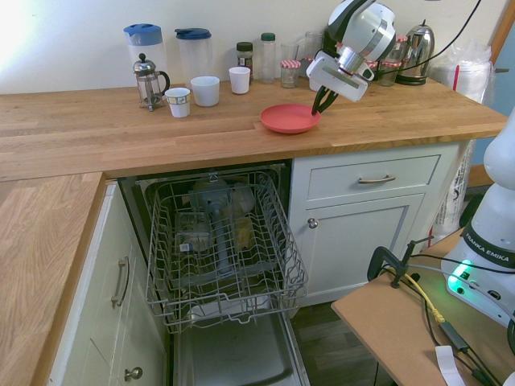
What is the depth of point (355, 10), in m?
0.738
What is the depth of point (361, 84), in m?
0.974
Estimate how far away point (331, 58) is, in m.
0.928
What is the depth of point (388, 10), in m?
0.828
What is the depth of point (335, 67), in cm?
93.3
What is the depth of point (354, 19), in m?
0.761
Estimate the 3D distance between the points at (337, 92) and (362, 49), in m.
0.190
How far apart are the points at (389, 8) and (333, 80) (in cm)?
22.6
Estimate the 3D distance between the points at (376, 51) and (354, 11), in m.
0.119
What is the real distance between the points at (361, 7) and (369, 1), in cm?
2.4
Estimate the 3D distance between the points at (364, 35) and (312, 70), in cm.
18.2
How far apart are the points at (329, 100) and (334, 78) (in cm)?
7.4
